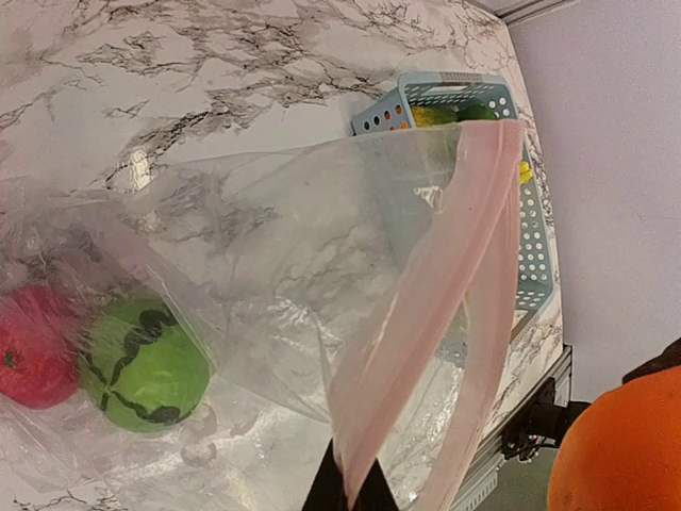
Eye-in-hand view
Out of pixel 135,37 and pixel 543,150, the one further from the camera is pixel 543,150.
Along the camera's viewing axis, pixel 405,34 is 39.3 centimetres out.
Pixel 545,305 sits 41.4 centimetres from the camera.
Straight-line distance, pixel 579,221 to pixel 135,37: 75.1 centimetres.
